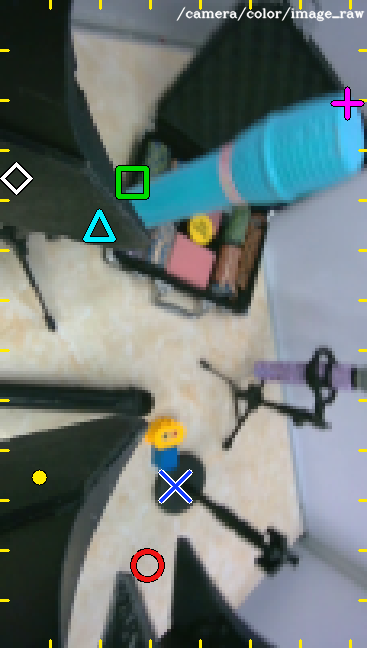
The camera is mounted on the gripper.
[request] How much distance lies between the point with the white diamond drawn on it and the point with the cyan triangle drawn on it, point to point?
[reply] Approximately 3.7 centimetres.
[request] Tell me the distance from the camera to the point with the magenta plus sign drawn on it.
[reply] Estimated at 15.1 centimetres.
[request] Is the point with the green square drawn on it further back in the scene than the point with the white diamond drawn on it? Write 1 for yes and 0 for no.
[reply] 1
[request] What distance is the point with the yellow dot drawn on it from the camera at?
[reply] Somewhere near 8.4 centimetres.
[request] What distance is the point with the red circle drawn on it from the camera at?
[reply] Somewhere near 57.8 centimetres.
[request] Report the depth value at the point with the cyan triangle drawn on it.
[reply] The camera is 11.7 centimetres from the point with the cyan triangle drawn on it.
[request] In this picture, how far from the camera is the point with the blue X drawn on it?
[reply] It's 58.0 centimetres away.
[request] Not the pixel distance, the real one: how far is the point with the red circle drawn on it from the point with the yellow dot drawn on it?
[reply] About 62.3 centimetres.
